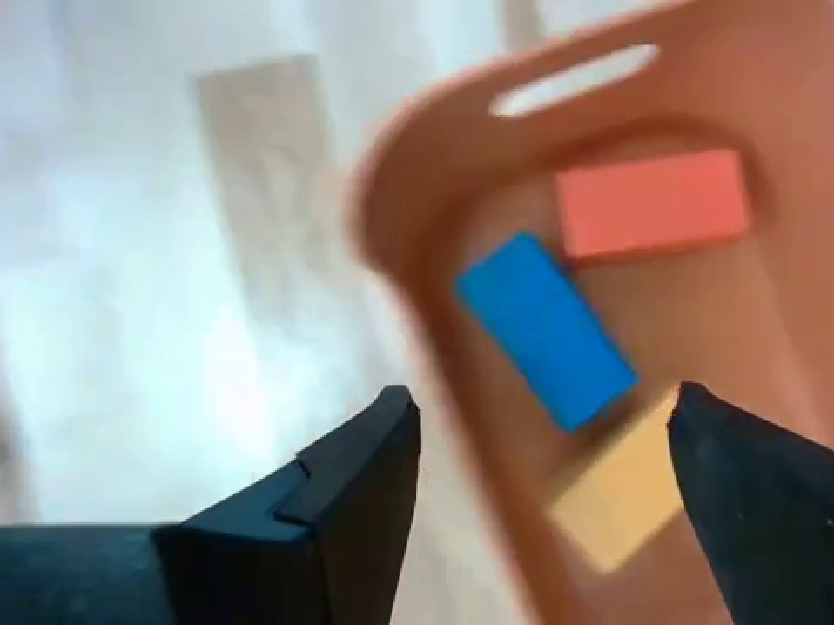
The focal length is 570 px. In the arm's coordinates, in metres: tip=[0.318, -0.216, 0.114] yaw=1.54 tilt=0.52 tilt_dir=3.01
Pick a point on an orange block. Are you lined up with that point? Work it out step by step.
Orange block: pixel (615, 495)
Spot straight below the gripper: (505, 414)
Error right in the picture ≈ 0.033 m
Error up in the picture ≈ -0.025 m
Picture right, in the arm's axes = (cos(yaw), sin(yaw)) = (cos(1.54), sin(1.54)) = (0.031, 1.000)
Picture up, in the arm's axes = (-sin(yaw), cos(yaw)) = (-1.000, 0.031)
Move = error right × picture right + error up × picture up = 0.033 × (0.031, 1.000) + (-0.025) × (-1.000, 0.031) = (0.026, 0.032) m
New position = tip + move = (0.318, -0.216) + (0.026, 0.032) = (0.344, -0.184) m
Distance to move = √(0.026² + 0.032²) = 0.041 m
Lined up (within 0.02 m)? 0.041 ≥ 0.02, so no
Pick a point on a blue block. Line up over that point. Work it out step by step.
Blue block: pixel (542, 329)
Spot straight below the gripper: (505, 414)
Error right in the picture ≈ 0.009 m
Error up in the picture ≈ 0.026 m
Picture right, in the arm's axes = (cos(yaw), sin(yaw)) = (cos(1.54), sin(1.54)) = (0.031, 1.000)
Picture up, in the arm's axes = (-sin(yaw), cos(yaw)) = (-1.000, 0.031)
Move = error right × picture right + error up × picture up = 0.009 × (0.031, 1.000) + 0.026 × (-1.000, 0.031) = (-0.026, 0.010) m
New position = tip + move = (0.318, -0.216) + (-0.026, 0.010) = (0.292, -0.206) m
Distance to move = √((-0.026)² + 0.010²) = 0.028 m
Lined up before the move (within 0.02 m)? 0.028 ≥ 0.02, so no
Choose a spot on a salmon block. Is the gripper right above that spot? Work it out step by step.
Salmon block: pixel (652, 204)
Spot straight below the gripper: (505, 414)
Error right in the picture ≈ 0.046 m
Error up in the picture ≈ 0.067 m
Picture right, in the arm's axes = (cos(yaw), sin(yaw)) = (cos(1.54), sin(1.54)) = (0.031, 1.000)
Picture up, in the arm's axes = (-sin(yaw), cos(yaw)) = (-1.000, 0.031)
Move = error right × picture right + error up × picture up = 0.046 × (0.031, 1.000) + 0.067 × (-1.000, 0.031) = (-0.066, 0.048) m
New position = tip + move = (0.318, -0.216) + (-0.066, 0.048) = (0.252, -0.168) m
Distance to move = √((-0.066)² + 0.048²) = 0.082 m
Lined up (within 0.02 m)? 0.082 ≥ 0.02, so no
